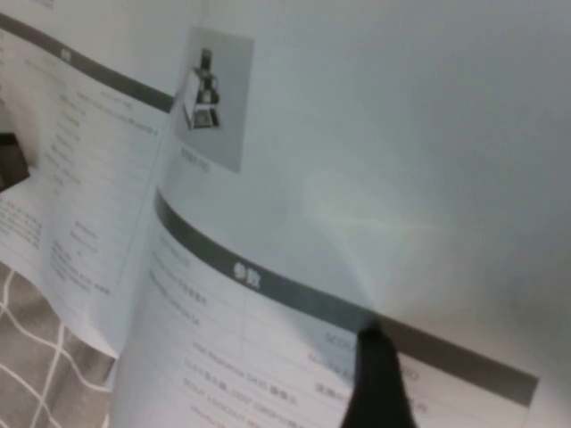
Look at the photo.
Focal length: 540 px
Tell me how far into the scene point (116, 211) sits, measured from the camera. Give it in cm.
It's about 25.3 cm away.
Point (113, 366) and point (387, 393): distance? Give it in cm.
Looks like 23.0 cm.
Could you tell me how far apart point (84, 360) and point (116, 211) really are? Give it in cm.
approx 10.0 cm
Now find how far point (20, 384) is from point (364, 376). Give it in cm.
29.8 cm
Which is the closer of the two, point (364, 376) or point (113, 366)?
It looks like point (364, 376) is nearer.
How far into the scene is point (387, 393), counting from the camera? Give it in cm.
9.0 cm.
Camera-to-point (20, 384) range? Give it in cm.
It's about 32.8 cm away.
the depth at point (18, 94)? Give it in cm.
Maybe 27.1 cm.
